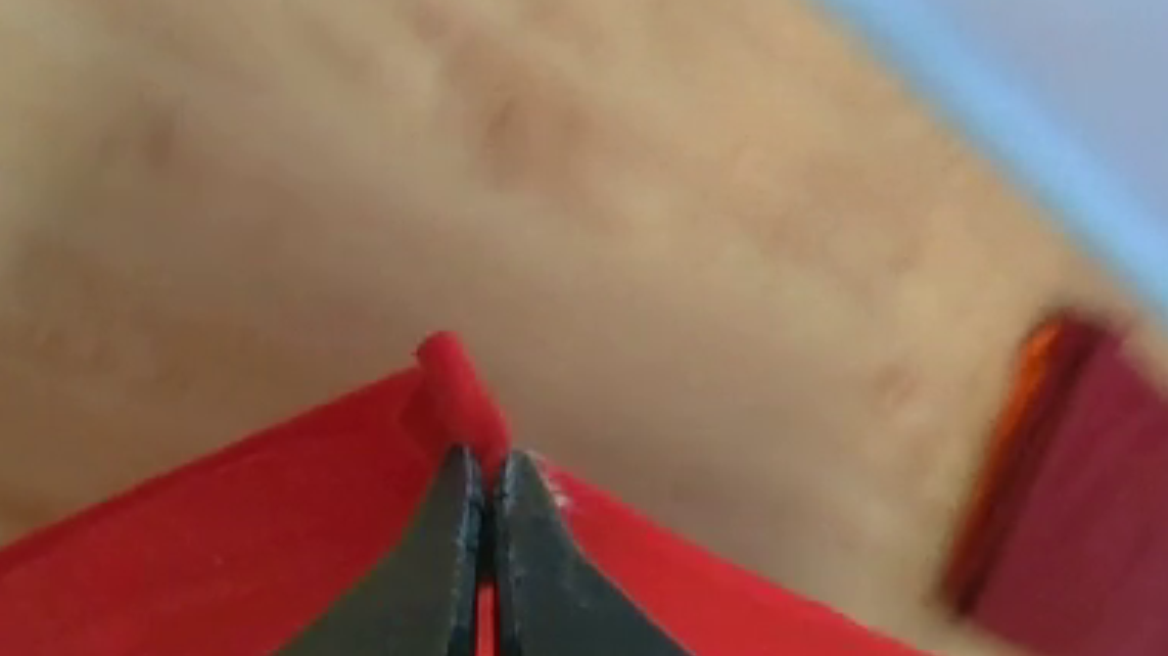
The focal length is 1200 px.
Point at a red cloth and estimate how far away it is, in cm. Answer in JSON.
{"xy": [1111, 498], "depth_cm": 79.1}
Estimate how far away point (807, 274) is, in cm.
67.0
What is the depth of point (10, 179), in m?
0.447
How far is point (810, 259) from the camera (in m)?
0.669
